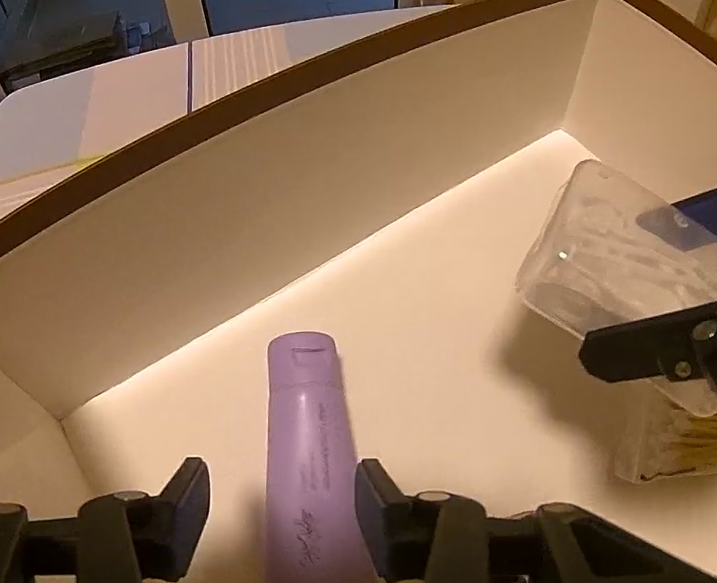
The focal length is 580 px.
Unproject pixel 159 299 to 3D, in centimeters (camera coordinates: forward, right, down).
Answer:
(22.1, -8.0, 0.3)

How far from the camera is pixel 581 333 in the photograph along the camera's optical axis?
0.568ft

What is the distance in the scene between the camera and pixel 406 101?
23.3 cm

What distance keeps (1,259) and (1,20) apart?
7.459 feet

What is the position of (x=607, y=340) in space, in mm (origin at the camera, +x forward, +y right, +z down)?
(159, 74, 13)

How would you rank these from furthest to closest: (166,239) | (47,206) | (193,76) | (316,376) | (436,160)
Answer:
(193,76) → (436,160) → (316,376) → (166,239) → (47,206)

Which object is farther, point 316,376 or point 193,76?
point 193,76

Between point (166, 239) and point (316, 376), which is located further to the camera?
point (316, 376)

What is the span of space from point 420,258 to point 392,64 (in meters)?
0.10

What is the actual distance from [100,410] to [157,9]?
6.260 ft

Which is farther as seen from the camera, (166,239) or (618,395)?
(618,395)

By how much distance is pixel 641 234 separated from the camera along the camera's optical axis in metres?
0.17

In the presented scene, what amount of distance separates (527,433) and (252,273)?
14.0 centimetres

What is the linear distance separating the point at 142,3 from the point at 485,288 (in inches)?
79.13

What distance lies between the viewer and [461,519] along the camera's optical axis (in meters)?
0.09

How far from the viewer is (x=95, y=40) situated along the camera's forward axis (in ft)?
5.12

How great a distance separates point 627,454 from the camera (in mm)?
227

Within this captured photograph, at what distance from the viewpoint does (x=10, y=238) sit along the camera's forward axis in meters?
0.15

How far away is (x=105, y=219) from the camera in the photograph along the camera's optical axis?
0.17 meters

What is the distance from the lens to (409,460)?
0.23 m

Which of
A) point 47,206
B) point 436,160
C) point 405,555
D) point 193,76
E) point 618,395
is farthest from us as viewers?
point 193,76

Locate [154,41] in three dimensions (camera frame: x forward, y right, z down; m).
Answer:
(1.608, -0.616, -0.799)

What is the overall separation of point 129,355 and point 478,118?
201 mm
